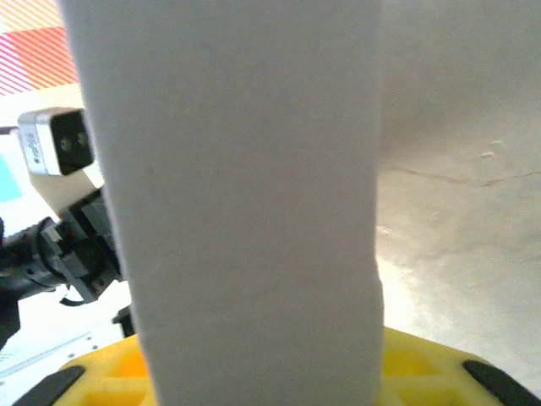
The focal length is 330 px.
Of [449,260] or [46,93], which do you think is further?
[46,93]

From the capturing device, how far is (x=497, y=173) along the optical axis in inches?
3.43

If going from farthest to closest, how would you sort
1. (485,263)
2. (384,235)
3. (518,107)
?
(384,235) > (485,263) > (518,107)

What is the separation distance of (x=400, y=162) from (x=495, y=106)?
1.44 inches

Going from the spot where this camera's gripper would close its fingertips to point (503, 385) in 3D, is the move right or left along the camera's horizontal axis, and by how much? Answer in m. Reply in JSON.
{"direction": "right", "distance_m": 0.039}

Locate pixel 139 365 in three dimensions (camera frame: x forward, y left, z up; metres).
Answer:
(0.069, 0.027, -0.034)

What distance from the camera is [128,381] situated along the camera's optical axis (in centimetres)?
5.9

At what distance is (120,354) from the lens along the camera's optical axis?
0.069 meters

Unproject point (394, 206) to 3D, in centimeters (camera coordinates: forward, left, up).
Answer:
(12.5, -4.8, -0.1)

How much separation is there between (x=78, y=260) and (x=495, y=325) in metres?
0.228

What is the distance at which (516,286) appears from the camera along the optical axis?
9.3cm

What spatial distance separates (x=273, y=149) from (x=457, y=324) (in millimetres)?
107

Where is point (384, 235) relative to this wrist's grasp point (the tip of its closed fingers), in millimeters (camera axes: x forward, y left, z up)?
(43, -47, 22)

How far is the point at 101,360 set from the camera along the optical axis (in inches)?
2.60

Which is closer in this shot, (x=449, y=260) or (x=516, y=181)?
(x=516, y=181)

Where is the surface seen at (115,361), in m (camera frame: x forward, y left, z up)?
(0.066, 0.030, -0.032)

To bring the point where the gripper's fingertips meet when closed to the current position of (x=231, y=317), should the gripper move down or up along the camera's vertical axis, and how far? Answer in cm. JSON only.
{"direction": "up", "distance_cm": 1.7}

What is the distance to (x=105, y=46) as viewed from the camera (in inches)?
1.74

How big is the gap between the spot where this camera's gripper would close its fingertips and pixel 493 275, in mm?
68

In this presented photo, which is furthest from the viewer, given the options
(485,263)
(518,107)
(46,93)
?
(46,93)

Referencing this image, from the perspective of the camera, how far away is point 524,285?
91 millimetres

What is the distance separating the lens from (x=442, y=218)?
107 millimetres

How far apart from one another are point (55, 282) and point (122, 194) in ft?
0.843

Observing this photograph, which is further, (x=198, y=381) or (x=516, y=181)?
(x=516, y=181)

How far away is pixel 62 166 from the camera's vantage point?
0.737 ft

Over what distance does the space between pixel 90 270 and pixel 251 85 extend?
222mm
